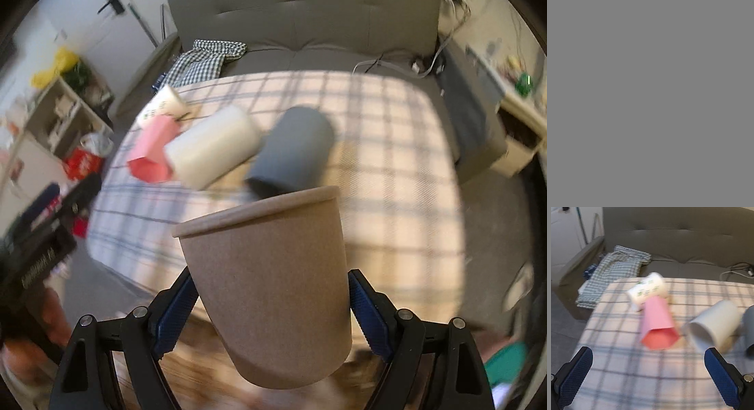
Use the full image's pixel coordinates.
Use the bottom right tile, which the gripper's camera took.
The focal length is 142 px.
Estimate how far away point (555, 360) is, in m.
0.79
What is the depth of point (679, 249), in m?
0.88
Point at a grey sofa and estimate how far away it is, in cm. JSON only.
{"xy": [683, 243], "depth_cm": 85.2}
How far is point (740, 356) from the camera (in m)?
0.23
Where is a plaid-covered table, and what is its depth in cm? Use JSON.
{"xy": [653, 372], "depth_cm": 23.0}
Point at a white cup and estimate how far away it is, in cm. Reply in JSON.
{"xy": [714, 327], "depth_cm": 20.8}
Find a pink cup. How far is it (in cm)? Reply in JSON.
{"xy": [656, 326], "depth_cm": 22.7}
